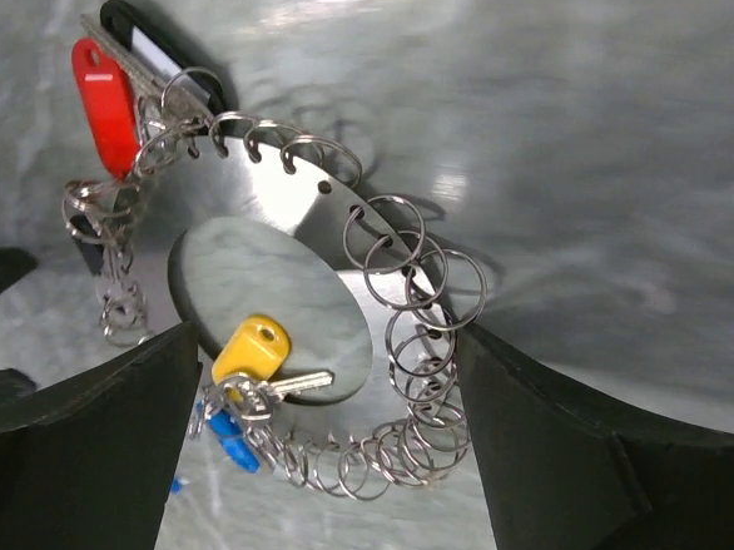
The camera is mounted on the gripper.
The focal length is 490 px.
After rotating the photo 90 degrees clockwise, is the red plastic key tag at (103,87) higher or lower than the yellow key at (256,350)?
higher
Where would the red plastic key tag at (103,87) land, top or bottom, once the image is given a quarter-turn counterclockwise?
bottom
